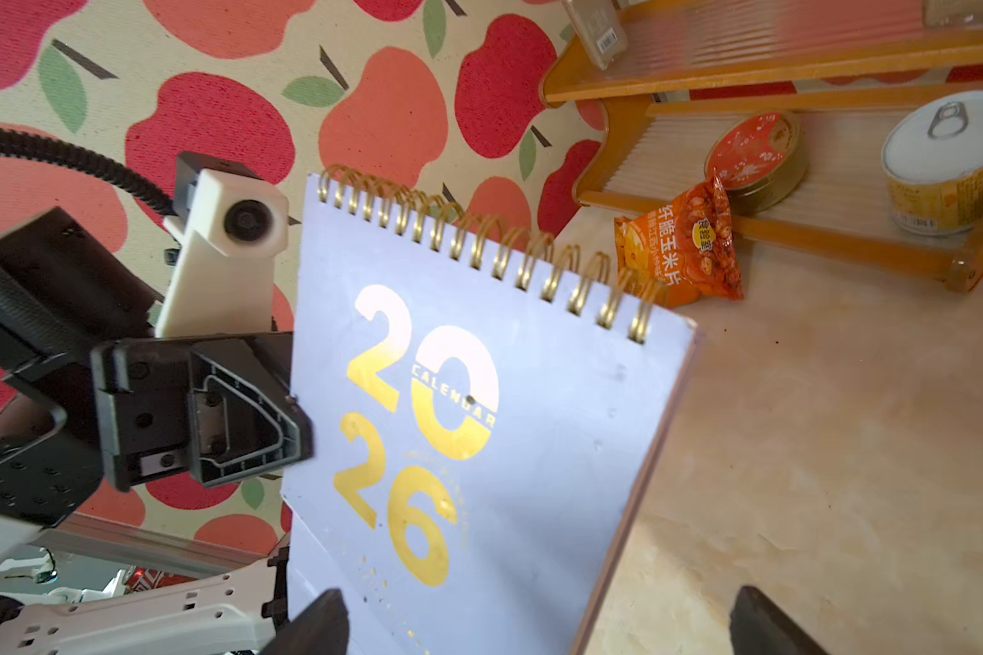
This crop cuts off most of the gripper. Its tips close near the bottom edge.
In this image, the depth of the orange snack packet is roughly forty-six centimetres.
Centering the tool tip on the orange snack packet calls for a sideways translation of fifteen centimetres to the right.
